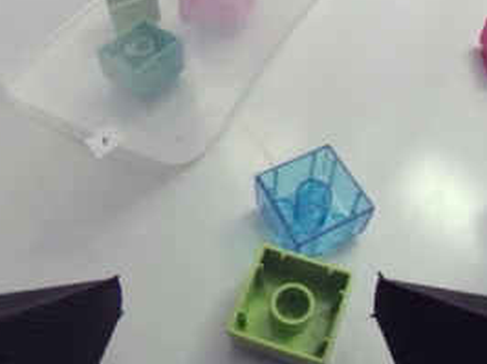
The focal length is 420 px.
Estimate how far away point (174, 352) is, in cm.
13.6
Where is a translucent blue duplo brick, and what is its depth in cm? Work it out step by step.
Position in the image: (313, 202)
Edge pixels: (293, 159), (335, 246)
Size in the image = √((335 − 293)² + (246 − 159)²) = 97 px
Actual size ≈ 3.5 cm
Depth = focal length × actual size / size in the image = 420 × 3.5 / 97 = 15.2 cm
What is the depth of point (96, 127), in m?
0.194
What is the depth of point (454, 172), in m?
0.173
